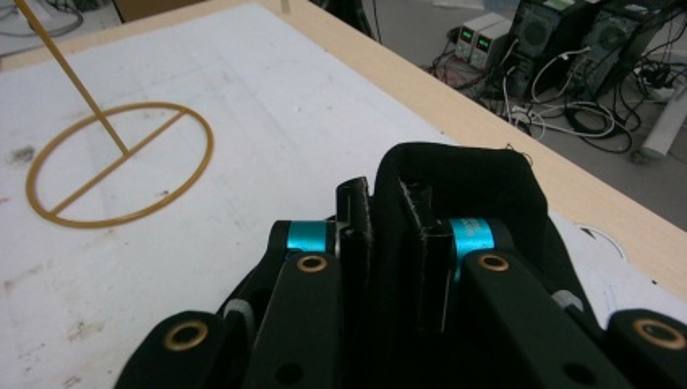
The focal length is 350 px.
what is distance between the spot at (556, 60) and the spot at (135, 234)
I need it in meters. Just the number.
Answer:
1.55
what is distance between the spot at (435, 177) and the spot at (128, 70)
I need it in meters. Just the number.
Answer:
0.43
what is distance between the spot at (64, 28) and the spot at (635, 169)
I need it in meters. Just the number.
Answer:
2.49
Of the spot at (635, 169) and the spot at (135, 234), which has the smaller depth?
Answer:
spot at (135, 234)
